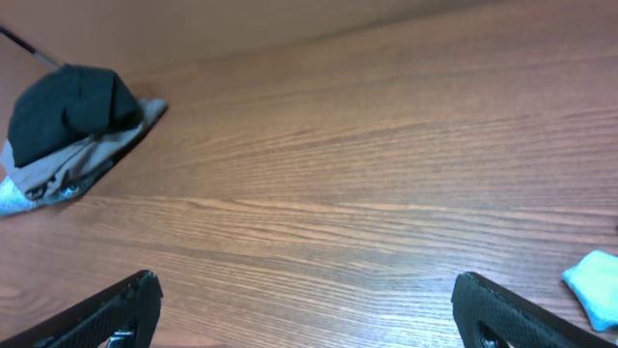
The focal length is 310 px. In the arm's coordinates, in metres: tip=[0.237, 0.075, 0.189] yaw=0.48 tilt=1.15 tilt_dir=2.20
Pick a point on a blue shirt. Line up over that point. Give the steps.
Blue shirt: at (594, 281)
Spot straight below the gripper: below the image
Offset right in the image ≈ 0.155 m
Offset up in the image ≈ 0.050 m
Image right, in the arm's axes = (cos(yaw), sin(yaw)) = (cos(0.48), sin(0.48)) = (0.887, 0.462)
Image up, in the arm's axes = (-sin(yaw), cos(yaw)) = (-0.462, 0.887)
Move = offset right · image right + offset up · image up = 0.155 · (0.887, 0.462) + 0.050 · (-0.462, 0.887) = (0.114, 0.116) m
New position = tip + move = (0.237, 0.075) + (0.114, 0.116) = (0.351, 0.191) m
Length of the move = √(0.114² + 0.116²) = 0.163 m
Lined up before moving (within 0.02 m)? 0.163 ≥ 0.02, so no
